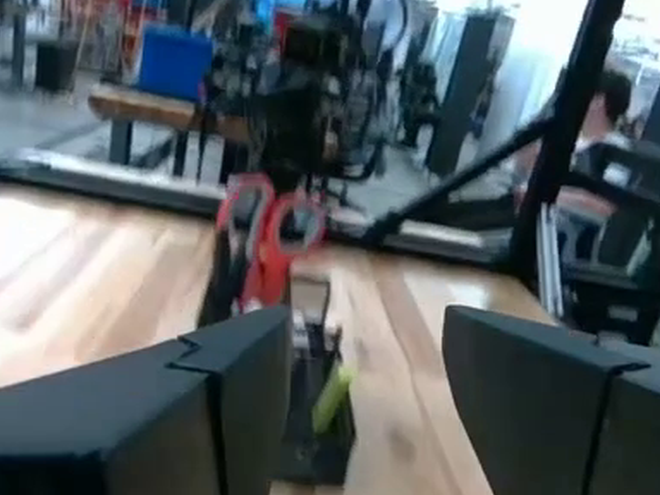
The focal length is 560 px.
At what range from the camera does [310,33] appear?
58.3cm

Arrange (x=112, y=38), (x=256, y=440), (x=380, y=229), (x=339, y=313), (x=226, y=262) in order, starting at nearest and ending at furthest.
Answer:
(x=256, y=440)
(x=226, y=262)
(x=339, y=313)
(x=380, y=229)
(x=112, y=38)

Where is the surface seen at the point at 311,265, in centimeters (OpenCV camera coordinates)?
(-2.2, 2.2, 68.2)

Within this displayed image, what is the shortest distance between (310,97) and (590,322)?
0.53 meters

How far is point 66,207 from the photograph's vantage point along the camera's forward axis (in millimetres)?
688

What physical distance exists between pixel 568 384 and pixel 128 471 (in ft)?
0.18

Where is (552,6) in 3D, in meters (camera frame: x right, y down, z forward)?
(1.730, -1.877, 4.283)

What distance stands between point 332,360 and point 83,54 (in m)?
5.17

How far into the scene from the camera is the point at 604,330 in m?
0.82

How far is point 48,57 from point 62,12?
1.317 feet

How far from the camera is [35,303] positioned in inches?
18.38

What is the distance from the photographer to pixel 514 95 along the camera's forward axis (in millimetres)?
4559

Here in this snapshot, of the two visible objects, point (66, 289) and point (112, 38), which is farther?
point (112, 38)

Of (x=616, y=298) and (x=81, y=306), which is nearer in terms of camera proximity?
(x=81, y=306)

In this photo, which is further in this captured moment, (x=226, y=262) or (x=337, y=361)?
(x=337, y=361)

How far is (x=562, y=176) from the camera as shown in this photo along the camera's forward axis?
75.1 cm

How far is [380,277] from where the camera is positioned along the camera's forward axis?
27.36 inches

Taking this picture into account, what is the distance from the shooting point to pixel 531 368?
0.265 ft

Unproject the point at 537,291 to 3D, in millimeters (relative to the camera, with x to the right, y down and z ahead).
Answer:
(283, 60, 762)

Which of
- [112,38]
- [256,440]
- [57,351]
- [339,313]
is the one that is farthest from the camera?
[112,38]

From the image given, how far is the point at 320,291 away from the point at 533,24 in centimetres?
454.4

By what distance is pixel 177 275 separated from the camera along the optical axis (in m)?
0.58

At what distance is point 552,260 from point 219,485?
0.74 meters
